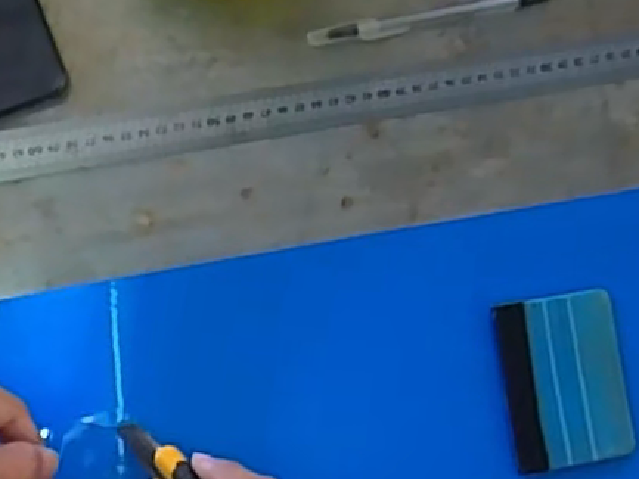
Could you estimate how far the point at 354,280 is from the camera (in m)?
0.546

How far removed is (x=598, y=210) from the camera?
0.567 meters

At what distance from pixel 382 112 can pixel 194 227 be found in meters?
0.128

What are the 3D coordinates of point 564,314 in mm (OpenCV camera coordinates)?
(142, 44, 556)

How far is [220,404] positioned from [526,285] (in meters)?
0.190

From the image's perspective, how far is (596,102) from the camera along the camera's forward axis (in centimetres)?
57.0

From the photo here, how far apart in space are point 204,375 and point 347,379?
83 mm

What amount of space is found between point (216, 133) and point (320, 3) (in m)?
0.097

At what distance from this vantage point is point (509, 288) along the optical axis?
55.3cm

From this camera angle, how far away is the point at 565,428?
0.552 m

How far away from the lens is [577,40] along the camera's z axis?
0.570 meters

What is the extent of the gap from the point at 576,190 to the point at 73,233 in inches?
11.56

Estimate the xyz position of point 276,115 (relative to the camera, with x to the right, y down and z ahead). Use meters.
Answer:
(-0.025, -0.071, 0.545)

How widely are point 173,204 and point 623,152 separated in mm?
268

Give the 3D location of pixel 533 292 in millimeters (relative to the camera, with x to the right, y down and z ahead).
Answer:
(124, 31, 555)

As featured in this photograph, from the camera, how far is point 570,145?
1.861 ft

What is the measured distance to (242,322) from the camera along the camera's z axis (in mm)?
546

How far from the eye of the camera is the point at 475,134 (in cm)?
56.0
